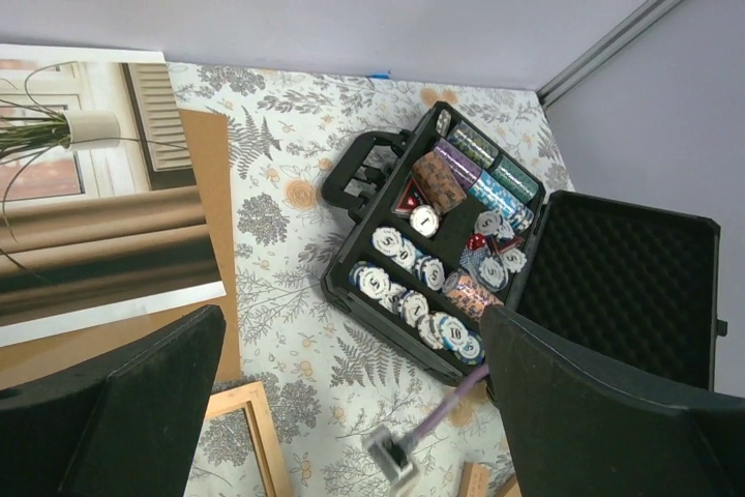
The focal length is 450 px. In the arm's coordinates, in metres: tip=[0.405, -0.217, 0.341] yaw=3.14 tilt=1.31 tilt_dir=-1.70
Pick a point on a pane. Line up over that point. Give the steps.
Pane: at (50, 178)
Going straight down, the gripper lands at: (211, 396)
Error right in the image ≈ -0.173 m
Error up in the image ≈ 0.189 m
Image right, in the arm's axes = (cos(yaw), sin(yaw)) = (cos(3.14), sin(3.14)) = (-1.000, 0.002)
Image up, in the arm's axes = (-sin(yaw), cos(yaw)) = (-0.002, -1.000)
Move = error right × image right + error up × image up = -0.173 × (-1.000, 0.002) + 0.189 × (-0.002, -1.000) = (0.173, -0.189) m
New position = tip + move = (0.405, -0.217) + (0.173, -0.189) = (0.578, -0.406) m
Distance to move = √(0.173² + (-0.189)²) = 0.256 m
Lined up before the move (within 0.02 m)? 0.256 ≥ 0.02, so no
